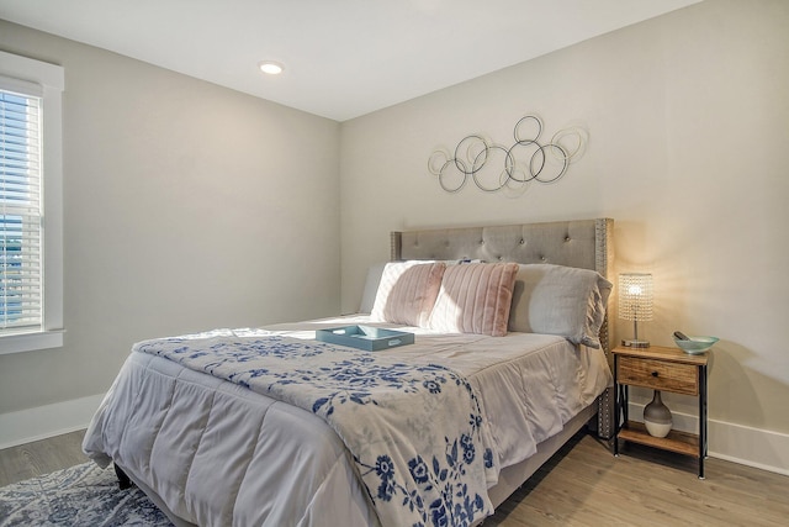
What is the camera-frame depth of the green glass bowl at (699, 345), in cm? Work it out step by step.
Edge pixels: (674, 340), (718, 340)
Physical size across the line of sight ≈ 23.5 cm
Apparent size = 718 - 674 = 44 px
Focal length ≈ 430 px
Distance = focal length × physical size / apparent size = 430 × 23.5 / 44 = 229.7 cm
